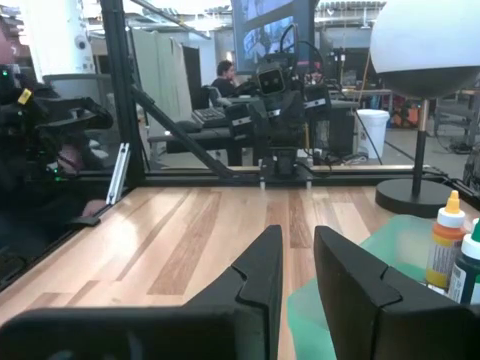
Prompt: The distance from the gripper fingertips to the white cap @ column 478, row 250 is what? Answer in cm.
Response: 27.1 cm

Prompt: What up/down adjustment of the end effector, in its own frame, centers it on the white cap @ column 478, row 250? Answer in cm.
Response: 10.9 cm down

